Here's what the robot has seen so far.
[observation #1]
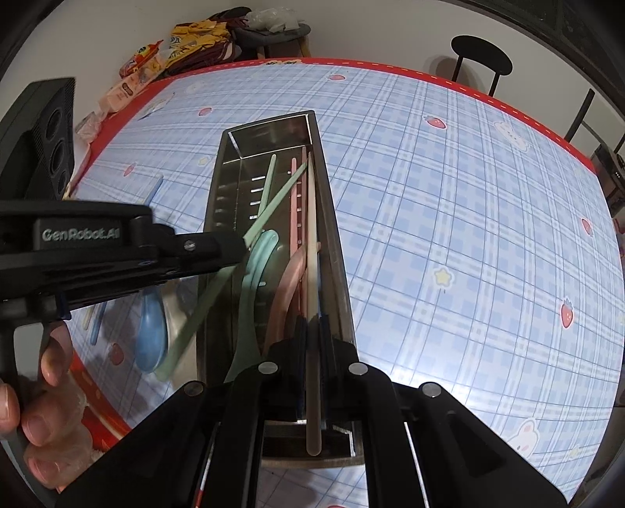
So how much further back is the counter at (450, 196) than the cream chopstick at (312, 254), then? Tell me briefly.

About 1.8 inches further away.

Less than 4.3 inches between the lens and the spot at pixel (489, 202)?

no

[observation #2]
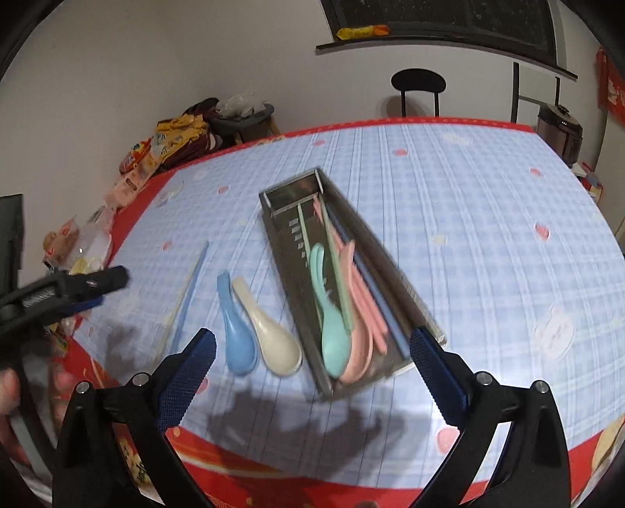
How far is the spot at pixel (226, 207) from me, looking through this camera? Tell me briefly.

I'd estimate 16.4 inches.

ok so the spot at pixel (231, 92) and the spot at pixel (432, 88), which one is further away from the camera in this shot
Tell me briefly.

The spot at pixel (231, 92) is the more distant one.

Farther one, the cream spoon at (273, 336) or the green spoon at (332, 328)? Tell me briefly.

Looks like the cream spoon.

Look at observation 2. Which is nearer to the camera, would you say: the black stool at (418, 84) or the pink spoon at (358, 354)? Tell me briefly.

The pink spoon is closer.

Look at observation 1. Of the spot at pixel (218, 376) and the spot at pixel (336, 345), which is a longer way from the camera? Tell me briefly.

I'd go with the spot at pixel (218, 376).

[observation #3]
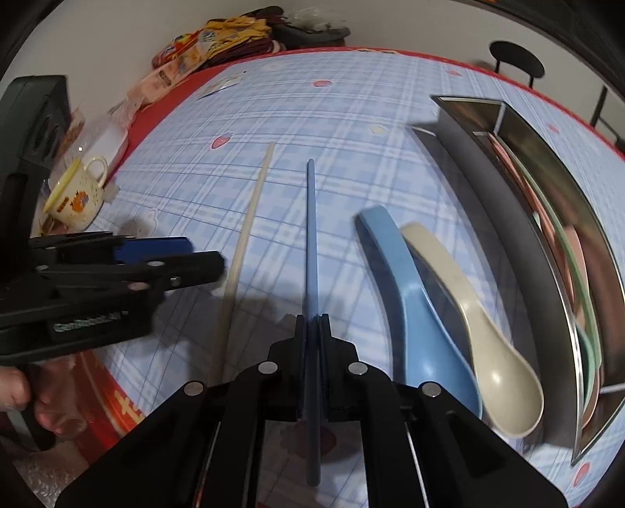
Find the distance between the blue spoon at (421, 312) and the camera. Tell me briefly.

I'd say 4.3 inches.

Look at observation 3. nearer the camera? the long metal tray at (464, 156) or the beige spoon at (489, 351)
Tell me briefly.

The closer one is the beige spoon.

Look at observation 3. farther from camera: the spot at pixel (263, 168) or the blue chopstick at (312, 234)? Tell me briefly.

Farther: the spot at pixel (263, 168)

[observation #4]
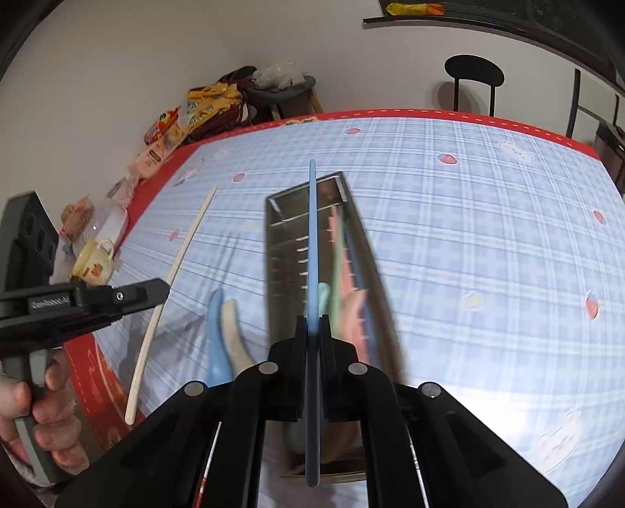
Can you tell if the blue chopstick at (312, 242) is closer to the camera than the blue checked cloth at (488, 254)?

yes

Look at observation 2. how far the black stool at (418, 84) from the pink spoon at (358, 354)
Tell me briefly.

roughly 43.1 inches

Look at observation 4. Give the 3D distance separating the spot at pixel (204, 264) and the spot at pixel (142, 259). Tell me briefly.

Somewhere around 7.8 inches.

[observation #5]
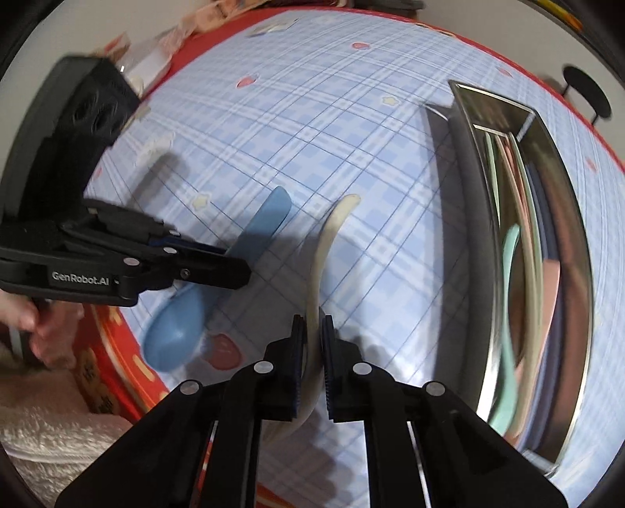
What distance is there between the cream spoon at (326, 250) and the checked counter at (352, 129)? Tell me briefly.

It comes to 4.3 inches.

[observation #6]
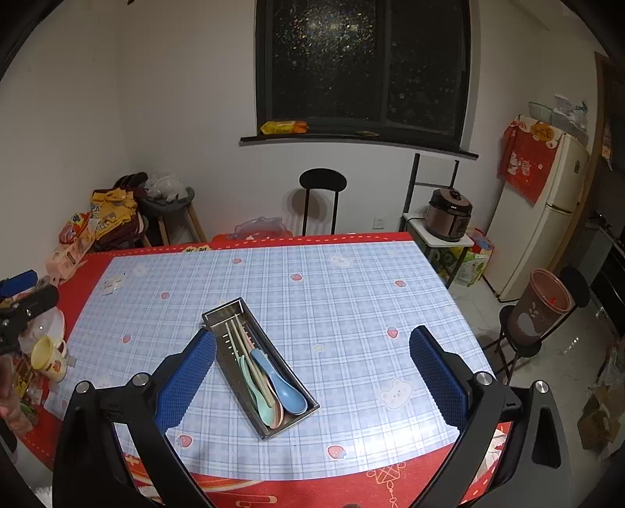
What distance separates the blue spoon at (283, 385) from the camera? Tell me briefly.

Close to 14.1 inches.

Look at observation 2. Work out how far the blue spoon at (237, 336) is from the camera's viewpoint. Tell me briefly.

Looks like 9.1 inches.

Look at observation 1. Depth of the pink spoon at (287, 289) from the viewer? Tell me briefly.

Maybe 6.1 inches.

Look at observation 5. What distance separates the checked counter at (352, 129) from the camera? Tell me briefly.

Depth: 6.8 inches.

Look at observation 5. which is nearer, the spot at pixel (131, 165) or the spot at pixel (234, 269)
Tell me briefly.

The spot at pixel (234, 269).

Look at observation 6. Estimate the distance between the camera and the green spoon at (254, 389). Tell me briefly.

The depth is 14.1 inches.

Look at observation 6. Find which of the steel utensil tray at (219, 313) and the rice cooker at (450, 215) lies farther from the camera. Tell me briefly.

My answer is the rice cooker.

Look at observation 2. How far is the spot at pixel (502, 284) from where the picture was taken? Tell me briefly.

It's about 7.5 inches away.

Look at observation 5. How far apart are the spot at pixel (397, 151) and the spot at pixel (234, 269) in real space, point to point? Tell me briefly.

~5.5 inches

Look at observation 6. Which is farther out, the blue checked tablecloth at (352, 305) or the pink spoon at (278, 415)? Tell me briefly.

The blue checked tablecloth.

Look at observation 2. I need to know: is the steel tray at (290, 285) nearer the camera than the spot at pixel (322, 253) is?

yes

